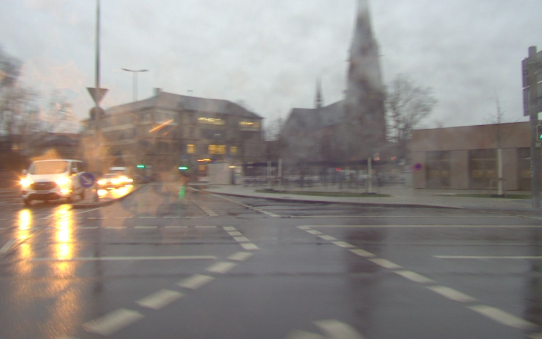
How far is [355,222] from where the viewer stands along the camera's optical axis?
10.3m

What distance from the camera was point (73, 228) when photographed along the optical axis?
14037mm

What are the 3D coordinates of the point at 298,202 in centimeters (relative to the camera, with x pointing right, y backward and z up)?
(126, -1839, -145)

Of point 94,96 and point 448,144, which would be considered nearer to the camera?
point 94,96

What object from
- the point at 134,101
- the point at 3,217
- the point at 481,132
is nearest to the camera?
the point at 3,217

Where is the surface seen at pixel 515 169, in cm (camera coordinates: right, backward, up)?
(1653, -2731, 0)

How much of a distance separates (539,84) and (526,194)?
33.9 ft

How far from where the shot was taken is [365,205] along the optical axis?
16.6 m

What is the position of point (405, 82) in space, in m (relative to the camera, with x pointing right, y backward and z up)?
(25.33, -74.61, 15.88)

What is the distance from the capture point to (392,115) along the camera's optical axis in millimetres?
79029

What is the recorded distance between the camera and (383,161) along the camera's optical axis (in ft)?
123

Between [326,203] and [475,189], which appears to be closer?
[326,203]

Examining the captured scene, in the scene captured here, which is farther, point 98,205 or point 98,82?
point 98,82

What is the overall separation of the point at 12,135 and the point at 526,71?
68.9 meters

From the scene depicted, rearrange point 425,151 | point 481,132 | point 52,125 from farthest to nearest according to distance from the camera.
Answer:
point 52,125, point 425,151, point 481,132

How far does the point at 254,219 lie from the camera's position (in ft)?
35.4

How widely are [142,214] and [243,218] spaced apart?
10.9 feet

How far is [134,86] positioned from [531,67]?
36.1 metres

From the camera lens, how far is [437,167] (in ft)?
101

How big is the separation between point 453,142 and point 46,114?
2329 inches

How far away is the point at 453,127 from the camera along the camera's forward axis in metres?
29.6

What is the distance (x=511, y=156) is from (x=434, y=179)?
5.38 meters

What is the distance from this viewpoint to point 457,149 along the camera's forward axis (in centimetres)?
2955
